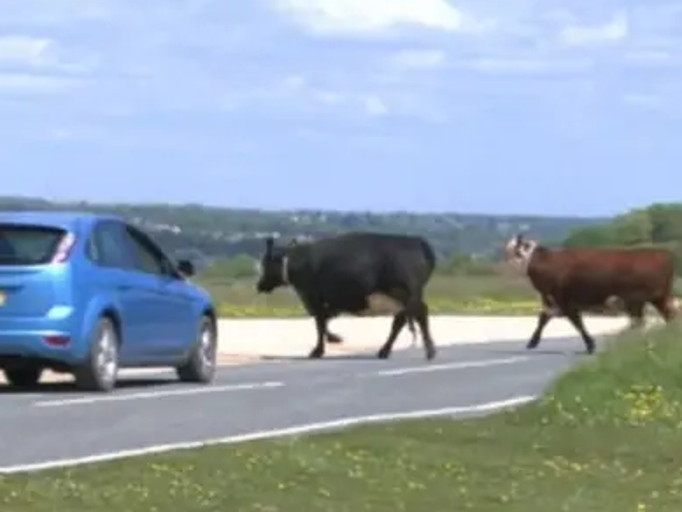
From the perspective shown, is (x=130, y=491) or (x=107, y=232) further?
(x=107, y=232)

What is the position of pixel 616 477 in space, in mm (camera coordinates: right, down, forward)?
(1798, 1449, 17409)

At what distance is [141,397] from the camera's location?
23588 mm

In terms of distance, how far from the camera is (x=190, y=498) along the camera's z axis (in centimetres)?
1441

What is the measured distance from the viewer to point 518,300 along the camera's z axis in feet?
228

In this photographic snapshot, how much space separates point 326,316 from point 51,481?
19045mm

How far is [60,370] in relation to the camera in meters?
24.2

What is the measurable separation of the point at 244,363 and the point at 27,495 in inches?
722

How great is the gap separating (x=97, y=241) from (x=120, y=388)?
6.09 ft

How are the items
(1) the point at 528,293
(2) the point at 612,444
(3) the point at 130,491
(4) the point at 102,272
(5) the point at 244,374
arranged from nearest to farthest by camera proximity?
(3) the point at 130,491 → (2) the point at 612,444 → (4) the point at 102,272 → (5) the point at 244,374 → (1) the point at 528,293

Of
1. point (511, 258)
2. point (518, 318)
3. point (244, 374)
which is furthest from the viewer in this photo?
point (518, 318)

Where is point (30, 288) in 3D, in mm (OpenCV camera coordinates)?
(-2709, 283, 23298)

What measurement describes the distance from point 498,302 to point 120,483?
174ft

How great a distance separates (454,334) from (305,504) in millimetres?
30045

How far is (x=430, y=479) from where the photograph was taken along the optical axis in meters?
16.3

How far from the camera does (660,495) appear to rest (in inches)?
647

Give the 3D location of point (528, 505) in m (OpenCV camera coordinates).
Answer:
(1.06, 1.41, 15.05)

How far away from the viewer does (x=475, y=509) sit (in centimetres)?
1482

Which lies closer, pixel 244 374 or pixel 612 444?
pixel 612 444

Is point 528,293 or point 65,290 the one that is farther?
point 528,293

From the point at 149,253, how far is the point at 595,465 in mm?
8304

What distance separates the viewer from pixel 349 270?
110ft

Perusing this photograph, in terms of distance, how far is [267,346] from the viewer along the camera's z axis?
1510 inches
